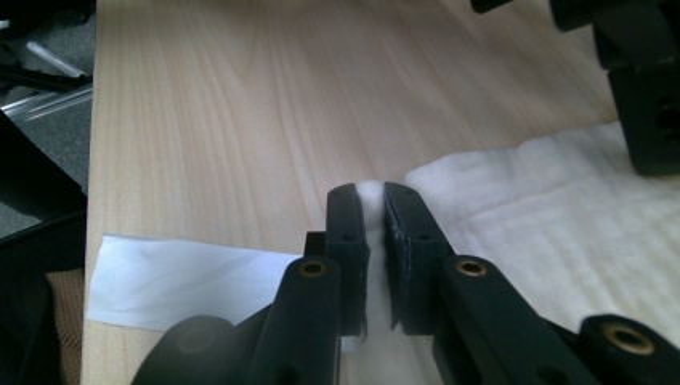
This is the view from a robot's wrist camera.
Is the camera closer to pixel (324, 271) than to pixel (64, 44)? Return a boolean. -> true
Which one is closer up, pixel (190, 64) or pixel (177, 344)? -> pixel (177, 344)
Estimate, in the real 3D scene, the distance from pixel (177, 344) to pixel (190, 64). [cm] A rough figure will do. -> approximately 14 centimeters
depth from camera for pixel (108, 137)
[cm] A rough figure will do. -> approximately 15 centimeters
